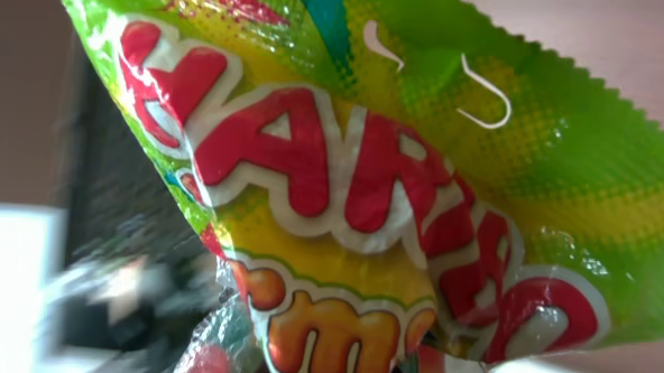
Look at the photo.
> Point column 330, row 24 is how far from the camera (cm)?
8.2 cm
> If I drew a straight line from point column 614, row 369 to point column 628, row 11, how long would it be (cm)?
22.2 cm
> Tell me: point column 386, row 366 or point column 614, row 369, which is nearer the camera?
Point column 386, row 366
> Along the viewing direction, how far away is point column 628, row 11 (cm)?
23.1 cm
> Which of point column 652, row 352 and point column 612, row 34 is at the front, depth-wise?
Point column 652, row 352
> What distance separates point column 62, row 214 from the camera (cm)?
46.4 cm
